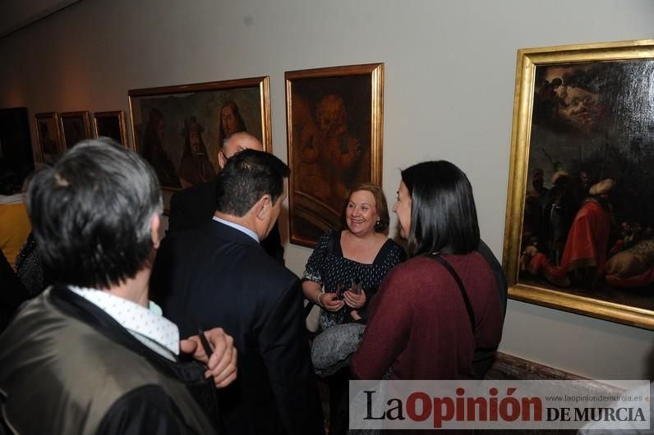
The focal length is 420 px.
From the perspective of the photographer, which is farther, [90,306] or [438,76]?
[438,76]

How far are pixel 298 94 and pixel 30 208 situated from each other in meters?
2.96

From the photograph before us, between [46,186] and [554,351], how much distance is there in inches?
117

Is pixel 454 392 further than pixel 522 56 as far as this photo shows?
No

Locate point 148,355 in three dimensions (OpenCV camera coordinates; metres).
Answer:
(-0.39, 0.30, 0.91)

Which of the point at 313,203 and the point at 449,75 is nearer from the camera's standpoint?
the point at 449,75

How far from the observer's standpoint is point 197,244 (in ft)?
5.98

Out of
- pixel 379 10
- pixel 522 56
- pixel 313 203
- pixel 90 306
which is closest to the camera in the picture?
pixel 90 306

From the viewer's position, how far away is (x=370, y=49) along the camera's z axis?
10.4 feet

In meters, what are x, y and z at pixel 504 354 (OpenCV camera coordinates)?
(1.27, 0.97, 2.96)

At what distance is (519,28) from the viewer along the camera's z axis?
251 centimetres

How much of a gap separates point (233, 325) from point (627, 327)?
2.30 m

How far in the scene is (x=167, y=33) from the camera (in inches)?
189

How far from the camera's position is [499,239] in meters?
2.85

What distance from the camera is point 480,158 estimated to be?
9.18ft

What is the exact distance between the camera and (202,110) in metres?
4.55

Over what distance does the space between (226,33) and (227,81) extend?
0.47m

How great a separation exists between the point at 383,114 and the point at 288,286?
1.97 meters

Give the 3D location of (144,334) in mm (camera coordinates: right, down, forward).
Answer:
(-436, 279, 992)

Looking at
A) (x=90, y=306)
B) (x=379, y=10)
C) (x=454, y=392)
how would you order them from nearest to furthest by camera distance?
(x=90, y=306) < (x=454, y=392) < (x=379, y=10)

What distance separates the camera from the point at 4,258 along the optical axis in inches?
101

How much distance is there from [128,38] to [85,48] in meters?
1.34

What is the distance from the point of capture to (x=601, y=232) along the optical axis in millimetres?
2402
